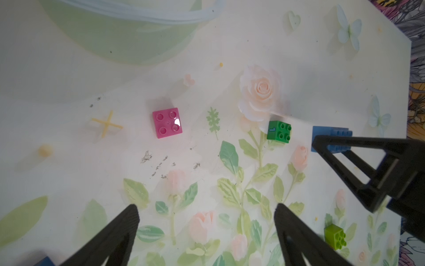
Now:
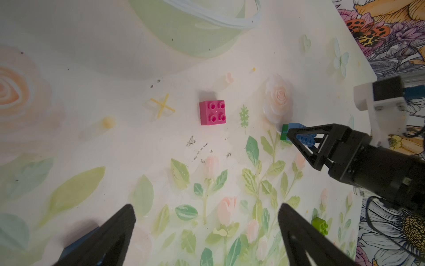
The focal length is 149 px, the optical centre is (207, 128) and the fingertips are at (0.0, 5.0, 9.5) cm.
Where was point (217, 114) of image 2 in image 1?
[169, 125]
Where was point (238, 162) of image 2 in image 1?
[211, 172]
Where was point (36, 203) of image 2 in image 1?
out of view
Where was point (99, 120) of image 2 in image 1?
[35, 149]
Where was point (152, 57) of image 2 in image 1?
[89, 75]
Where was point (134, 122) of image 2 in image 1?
[76, 146]
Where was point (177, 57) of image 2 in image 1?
[119, 69]
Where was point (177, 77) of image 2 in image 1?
[122, 91]
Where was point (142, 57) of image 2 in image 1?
[77, 77]
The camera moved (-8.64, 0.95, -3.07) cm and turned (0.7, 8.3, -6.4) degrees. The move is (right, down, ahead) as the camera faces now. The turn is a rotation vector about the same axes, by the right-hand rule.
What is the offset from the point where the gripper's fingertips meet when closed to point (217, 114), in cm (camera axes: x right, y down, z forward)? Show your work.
In image 1: (169, 125)
Lens distortion: small
With the camera's turn undone = (169, 125) rotated by (-0.7, -8.3, 6.4) degrees = (146, 121)
Parallax in x = 146 − 217 = -71 px
Pixels from centre = 146 − 207 = -61 px
Depth = (focal length × move right − pixels from centre × move ahead) / parallax = (149 × (-8.64) − (-61) × (-3.07)) / (-71) = (-1287.36 − 187.27) / (-71) = -1474.63 / (-71) = 20.8 cm
Right of the camera = (x − centre x) × depth / focal length = (217 − 207) × 20.8 / 149 = 1.4 cm
Down from the camera = (y − centre y) × depth / focal length = (114 − 128) × 20.8 / 149 = -2.0 cm
Offset = (right, down, depth) − fingertips = (1.4, -2.0, 20.8) − (0.0, 5.0, 9.5) = (1.4, -7.0, 11.3) cm
Would the fingertips close on that exact spot? no
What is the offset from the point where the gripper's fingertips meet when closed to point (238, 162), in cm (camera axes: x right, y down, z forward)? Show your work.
In image 1: (211, 172)
Lens distortion: small
With the camera's turn undone = (211, 172) rotated by (-0.7, -8.3, 6.4) degrees = (184, 173)
Parallax in x = 184 − 238 = -54 px
Pixels from centre = 184 − 207 = -23 px
Depth = (focal length × move right − pixels from centre × move ahead) / parallax = (149 × (-8.64) − (-23) × (-3.07)) / (-54) = (-1287.36 − 70.61) / (-54) = -1357.97 / (-54) = 25.1 cm
Right of the camera ≈ 5.2 cm
Down from the camera ≈ 5.3 cm
Offset = (right, down, depth) − fingertips = (5.2, 5.3, 25.1) − (0.0, 5.0, 9.5) = (5.2, 0.3, 15.6) cm
Would the fingertips close on that exact spot? no
